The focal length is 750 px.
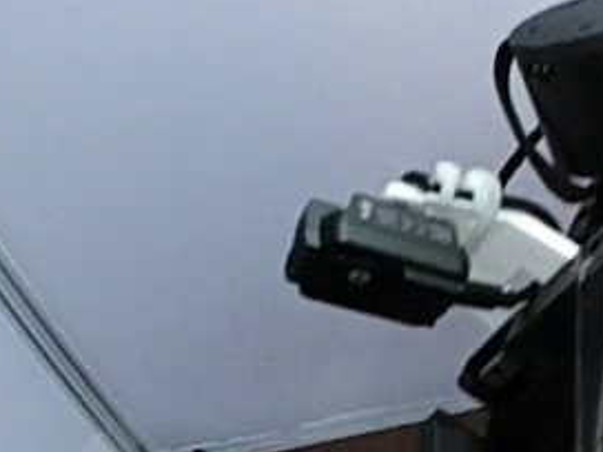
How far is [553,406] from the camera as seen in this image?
26.1cm

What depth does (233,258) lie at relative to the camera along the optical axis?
761 mm

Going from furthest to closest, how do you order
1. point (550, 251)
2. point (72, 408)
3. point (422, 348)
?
point (72, 408)
point (422, 348)
point (550, 251)

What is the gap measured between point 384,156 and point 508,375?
16.67 inches

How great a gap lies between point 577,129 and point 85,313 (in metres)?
0.699

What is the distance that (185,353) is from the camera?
0.841 metres

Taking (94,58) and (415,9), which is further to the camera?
(94,58)

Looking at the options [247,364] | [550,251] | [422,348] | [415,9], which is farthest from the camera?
[247,364]

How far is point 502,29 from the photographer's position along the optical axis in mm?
584

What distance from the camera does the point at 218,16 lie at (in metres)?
0.639

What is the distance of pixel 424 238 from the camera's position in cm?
22.7

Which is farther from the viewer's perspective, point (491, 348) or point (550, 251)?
point (491, 348)

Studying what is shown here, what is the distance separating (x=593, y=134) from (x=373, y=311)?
0.345ft

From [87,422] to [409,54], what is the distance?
0.601 meters

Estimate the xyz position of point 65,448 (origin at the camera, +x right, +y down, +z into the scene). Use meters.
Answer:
(-0.291, 0.261, 0.848)

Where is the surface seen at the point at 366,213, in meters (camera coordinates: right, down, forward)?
(0.020, -0.004, 0.224)

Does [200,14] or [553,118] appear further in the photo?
[200,14]

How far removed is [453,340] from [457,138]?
0.704 ft

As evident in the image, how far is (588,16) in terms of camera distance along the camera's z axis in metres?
0.260

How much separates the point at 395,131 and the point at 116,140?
0.275 m

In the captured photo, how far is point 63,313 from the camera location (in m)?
0.859

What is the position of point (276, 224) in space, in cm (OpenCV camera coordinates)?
(-2.5, -0.1, 72.8)

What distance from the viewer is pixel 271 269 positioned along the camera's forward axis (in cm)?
75.7
